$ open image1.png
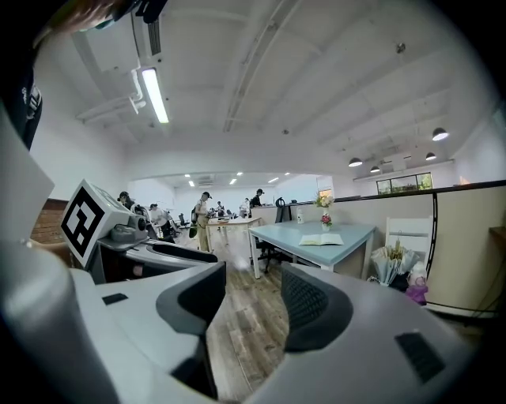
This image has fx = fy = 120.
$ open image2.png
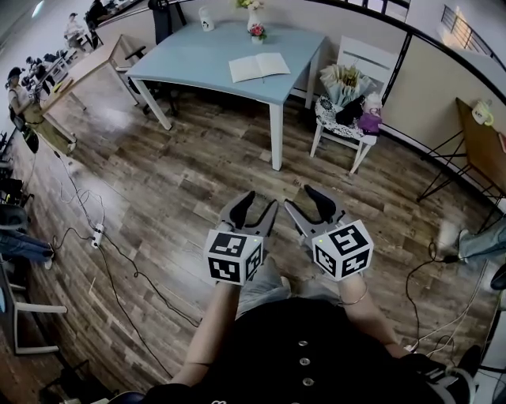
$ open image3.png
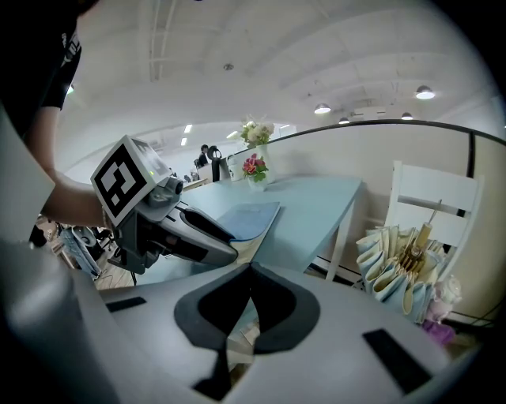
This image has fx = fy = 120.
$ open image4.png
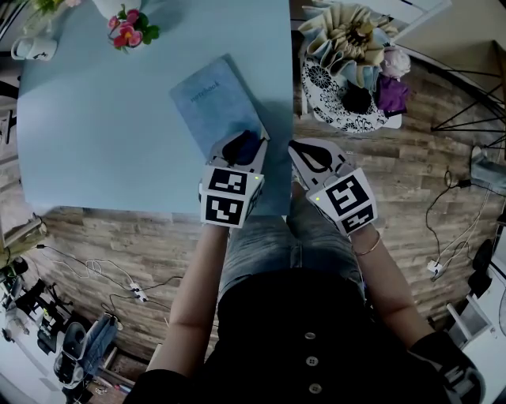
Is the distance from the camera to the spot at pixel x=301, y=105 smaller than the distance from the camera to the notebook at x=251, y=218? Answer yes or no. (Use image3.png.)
no
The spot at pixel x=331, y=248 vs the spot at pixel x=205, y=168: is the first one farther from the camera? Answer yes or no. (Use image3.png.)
no
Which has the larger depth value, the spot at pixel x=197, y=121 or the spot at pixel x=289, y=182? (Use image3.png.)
the spot at pixel x=197, y=121
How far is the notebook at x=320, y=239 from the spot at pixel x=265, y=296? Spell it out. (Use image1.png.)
ninety-five centimetres
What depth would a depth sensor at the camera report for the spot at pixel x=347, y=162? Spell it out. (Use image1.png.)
four hundred fifty centimetres
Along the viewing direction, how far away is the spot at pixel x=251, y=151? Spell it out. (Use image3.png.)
ninety-eight centimetres
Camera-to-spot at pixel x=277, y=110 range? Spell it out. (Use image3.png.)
three hundred thirty-six centimetres
